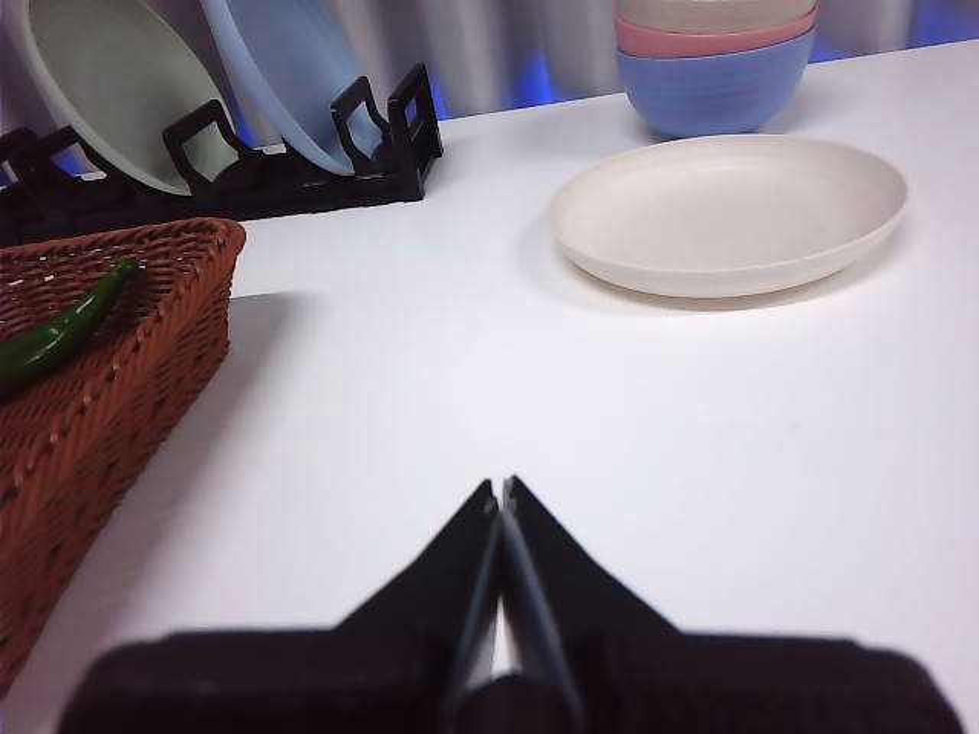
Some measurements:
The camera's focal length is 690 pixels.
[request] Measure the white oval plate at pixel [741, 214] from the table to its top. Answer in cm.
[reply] 2.9 cm
